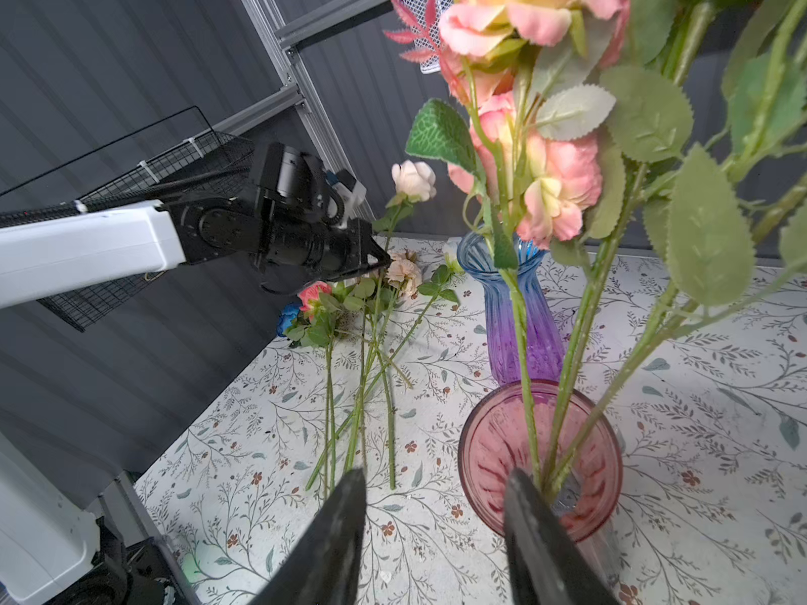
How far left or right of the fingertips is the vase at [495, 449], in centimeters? right: 4.6
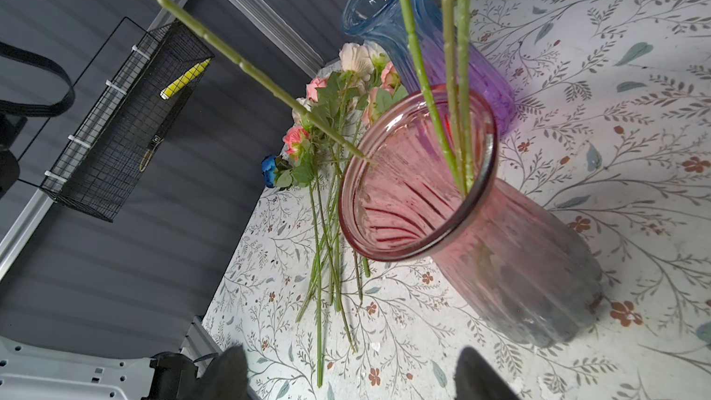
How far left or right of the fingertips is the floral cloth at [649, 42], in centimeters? right: 30.8
